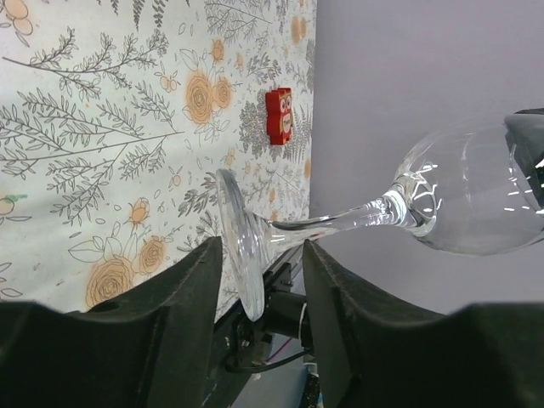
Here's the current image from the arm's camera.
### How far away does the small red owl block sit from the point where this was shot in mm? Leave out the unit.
421

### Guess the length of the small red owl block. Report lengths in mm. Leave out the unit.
72

